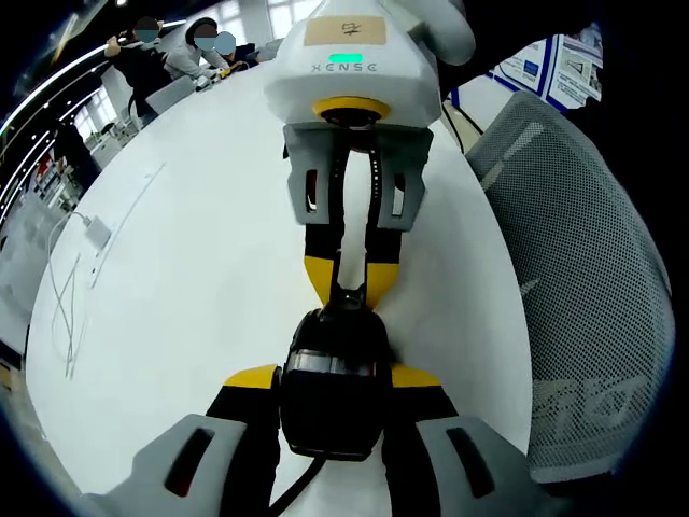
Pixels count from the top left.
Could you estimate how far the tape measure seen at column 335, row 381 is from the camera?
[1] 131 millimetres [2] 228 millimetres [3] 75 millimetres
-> [3]
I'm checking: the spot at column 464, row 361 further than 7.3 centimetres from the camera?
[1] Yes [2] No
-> [1]
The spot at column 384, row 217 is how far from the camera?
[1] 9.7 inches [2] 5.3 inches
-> [2]
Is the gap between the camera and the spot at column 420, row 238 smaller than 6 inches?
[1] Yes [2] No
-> [2]
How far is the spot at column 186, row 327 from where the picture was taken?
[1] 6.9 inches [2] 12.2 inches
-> [1]
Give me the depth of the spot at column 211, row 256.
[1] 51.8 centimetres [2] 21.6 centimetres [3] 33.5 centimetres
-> [2]
